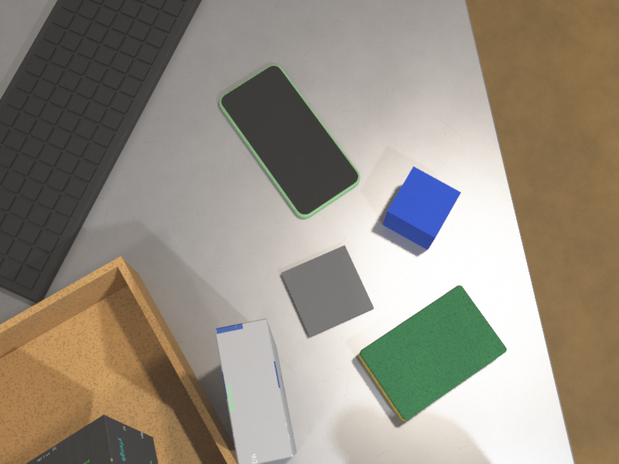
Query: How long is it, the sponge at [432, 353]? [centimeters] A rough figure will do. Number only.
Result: 11
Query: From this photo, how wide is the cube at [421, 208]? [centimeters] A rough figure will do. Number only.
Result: 5
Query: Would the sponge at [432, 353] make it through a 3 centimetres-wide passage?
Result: no
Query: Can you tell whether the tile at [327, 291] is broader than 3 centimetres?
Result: yes
